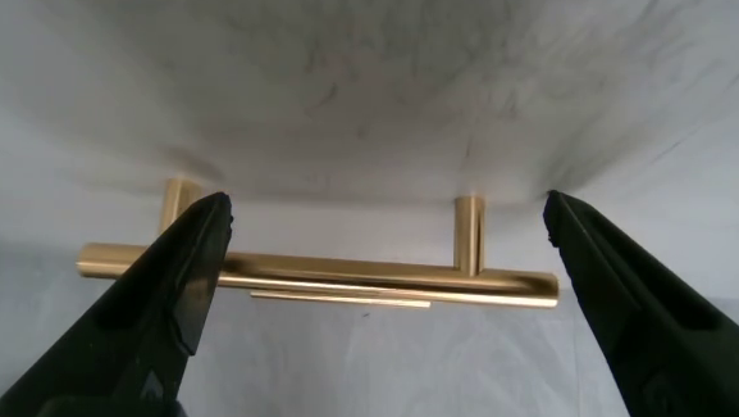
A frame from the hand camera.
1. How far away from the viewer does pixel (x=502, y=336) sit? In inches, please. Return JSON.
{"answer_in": 20.4}
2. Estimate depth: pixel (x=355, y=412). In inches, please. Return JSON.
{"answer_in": 19.7}
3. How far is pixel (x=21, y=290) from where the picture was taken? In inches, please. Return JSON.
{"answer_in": 21.3}
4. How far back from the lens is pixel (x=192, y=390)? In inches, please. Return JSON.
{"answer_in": 19.9}
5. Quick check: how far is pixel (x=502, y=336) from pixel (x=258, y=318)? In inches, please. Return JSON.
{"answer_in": 12.1}
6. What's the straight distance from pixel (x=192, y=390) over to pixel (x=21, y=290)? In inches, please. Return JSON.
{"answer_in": 10.9}
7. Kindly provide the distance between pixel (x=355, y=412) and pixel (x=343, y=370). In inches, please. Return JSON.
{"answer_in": 2.0}
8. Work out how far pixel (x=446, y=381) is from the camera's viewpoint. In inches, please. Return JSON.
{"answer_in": 19.9}
